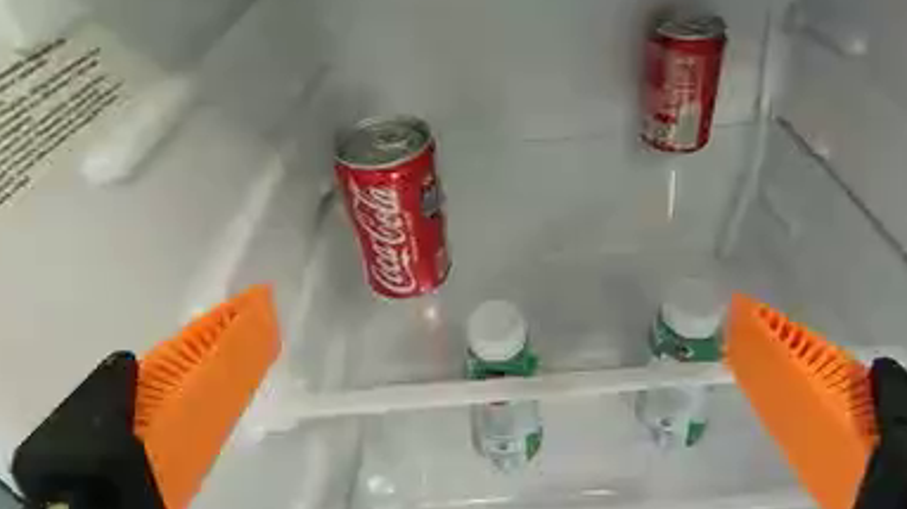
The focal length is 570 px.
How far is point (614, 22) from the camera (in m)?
0.462
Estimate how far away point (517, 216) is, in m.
0.562
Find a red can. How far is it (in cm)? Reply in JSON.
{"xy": [396, 209], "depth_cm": 31.1}
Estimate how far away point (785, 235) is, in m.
0.503
